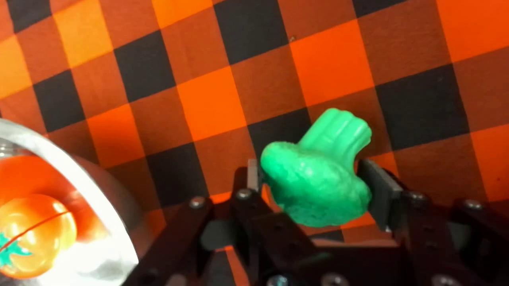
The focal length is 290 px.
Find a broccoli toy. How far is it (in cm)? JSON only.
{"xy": [313, 182], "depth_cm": 13.1}
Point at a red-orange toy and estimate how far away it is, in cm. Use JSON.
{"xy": [39, 234], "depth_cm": 20.2}
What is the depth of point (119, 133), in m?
0.217
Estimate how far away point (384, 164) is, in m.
0.174
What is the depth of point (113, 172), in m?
0.223
